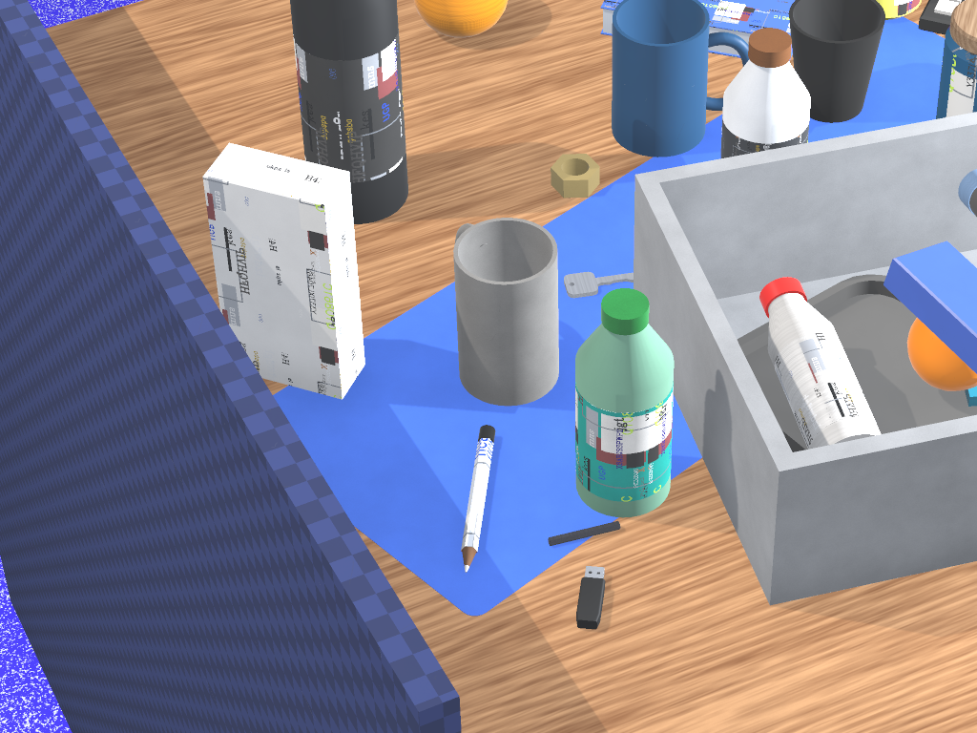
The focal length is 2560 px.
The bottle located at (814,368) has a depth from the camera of 1.68 meters.
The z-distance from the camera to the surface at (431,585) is 1.65 meters.
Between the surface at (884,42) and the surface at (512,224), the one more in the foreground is the surface at (512,224).
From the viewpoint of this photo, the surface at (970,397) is 1.74 meters away.
